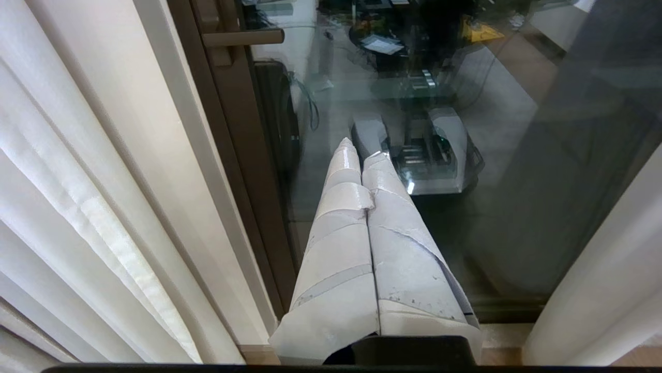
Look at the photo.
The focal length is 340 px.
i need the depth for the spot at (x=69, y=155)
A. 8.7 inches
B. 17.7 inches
B.
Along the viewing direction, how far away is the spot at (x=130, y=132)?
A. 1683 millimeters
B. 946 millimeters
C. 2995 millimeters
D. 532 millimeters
D.
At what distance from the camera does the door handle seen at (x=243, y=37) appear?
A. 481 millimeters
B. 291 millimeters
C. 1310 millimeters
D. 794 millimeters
A.
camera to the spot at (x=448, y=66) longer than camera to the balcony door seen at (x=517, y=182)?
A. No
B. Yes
A.
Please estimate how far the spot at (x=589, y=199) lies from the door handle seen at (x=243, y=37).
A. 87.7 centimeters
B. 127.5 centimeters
A.
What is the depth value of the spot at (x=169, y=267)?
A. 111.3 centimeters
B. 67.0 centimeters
B.
